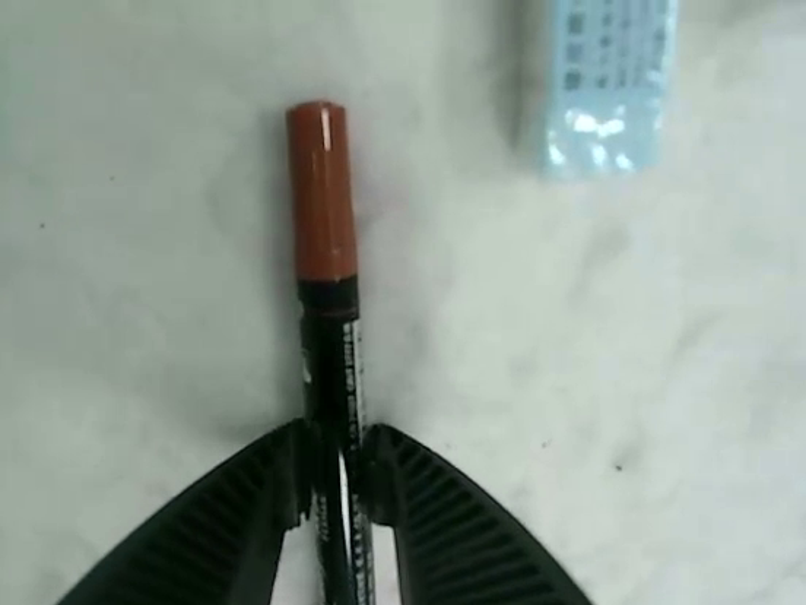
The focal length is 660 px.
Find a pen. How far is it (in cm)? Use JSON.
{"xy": [317, 135], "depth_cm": 11.2}
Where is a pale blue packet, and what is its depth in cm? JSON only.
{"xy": [599, 57], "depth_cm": 11.0}
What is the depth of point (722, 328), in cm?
13.6
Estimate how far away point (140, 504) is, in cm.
14.3
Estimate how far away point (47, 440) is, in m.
0.136
